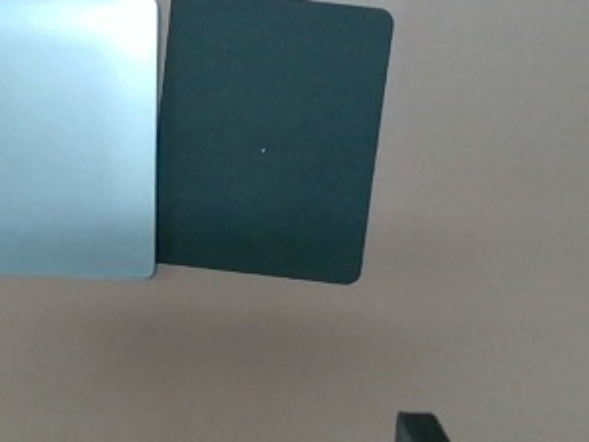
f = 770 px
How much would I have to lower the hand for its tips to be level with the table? around 41.1 centimetres
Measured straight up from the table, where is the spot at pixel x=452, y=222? around 0.0 centimetres
